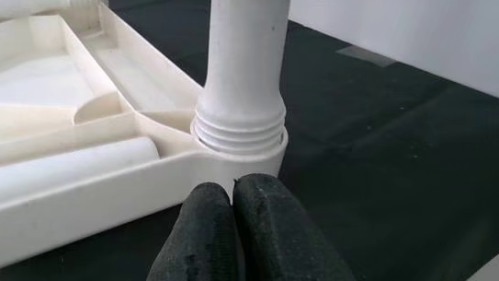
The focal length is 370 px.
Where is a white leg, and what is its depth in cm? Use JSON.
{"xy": [240, 109], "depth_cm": 19.6}
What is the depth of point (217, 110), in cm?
19.8
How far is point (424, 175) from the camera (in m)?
0.275
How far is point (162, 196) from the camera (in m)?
0.207
